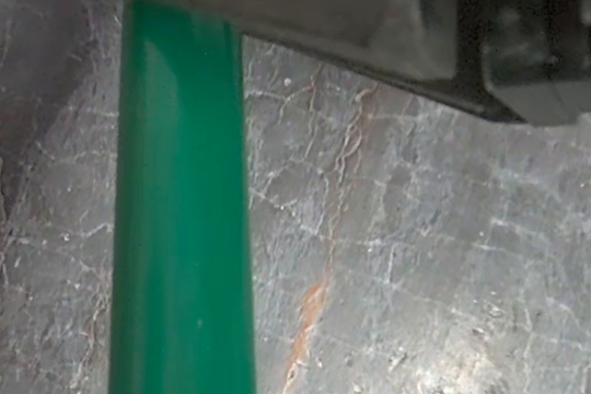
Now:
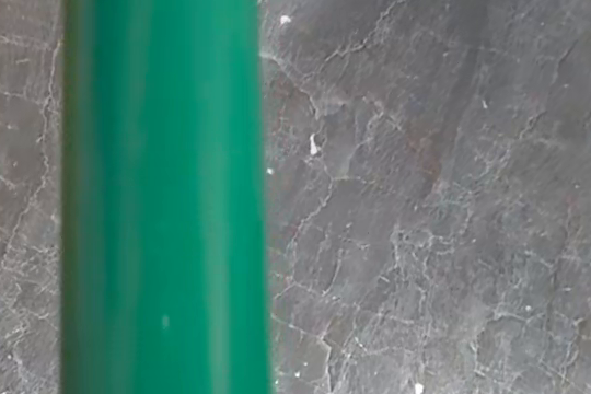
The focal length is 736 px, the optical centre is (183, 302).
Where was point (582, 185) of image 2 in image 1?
out of view
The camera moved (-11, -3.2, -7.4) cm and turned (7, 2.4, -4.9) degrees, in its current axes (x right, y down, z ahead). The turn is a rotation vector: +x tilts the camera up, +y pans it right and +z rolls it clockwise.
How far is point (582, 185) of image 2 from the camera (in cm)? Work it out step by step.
Match in image 1: out of view, so can't triangulate
Estimated depth ≈ 29.4 cm
